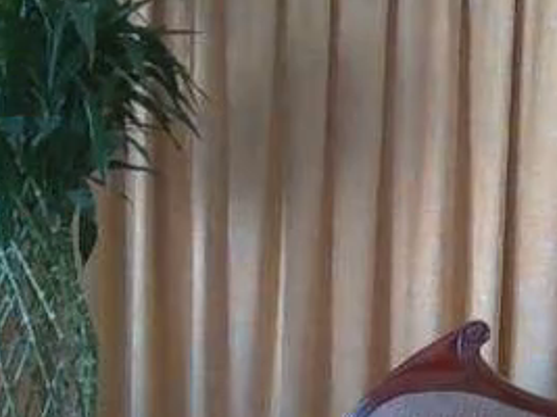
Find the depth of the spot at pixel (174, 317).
Approx. 8.4 ft
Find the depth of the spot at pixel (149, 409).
Approx. 8.4 ft
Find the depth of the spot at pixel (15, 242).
Approx. 6.3 ft
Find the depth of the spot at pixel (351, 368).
Approx. 8.0 ft
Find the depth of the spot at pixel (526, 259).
Approx. 7.6 ft
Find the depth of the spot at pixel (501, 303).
Approx. 7.6 ft
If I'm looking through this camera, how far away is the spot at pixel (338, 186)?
Approx. 8.1 ft
